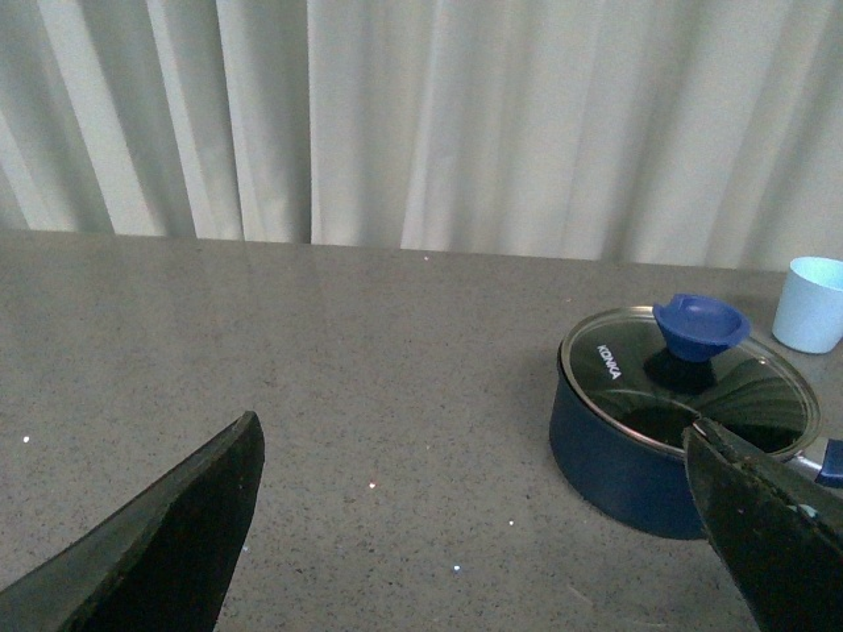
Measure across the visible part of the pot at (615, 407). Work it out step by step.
Real span ≈ 18.1 cm
Edges: (557, 461), (795, 370)
Span in the image = sqrt((795 - 557)^2 + (461 - 370)^2) = 255 px
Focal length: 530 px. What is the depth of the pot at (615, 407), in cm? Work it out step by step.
Distance from the camera = focal length * real span / span in the image = 530 * 18.1 / 255 = 37.6 cm
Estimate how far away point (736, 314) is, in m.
0.35
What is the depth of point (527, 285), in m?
0.67
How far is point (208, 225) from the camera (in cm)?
74.1
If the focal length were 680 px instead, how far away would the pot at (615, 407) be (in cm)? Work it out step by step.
Distance from the camera = focal length * real span / span in the image = 680 * 18.1 / 255 = 48.3 cm
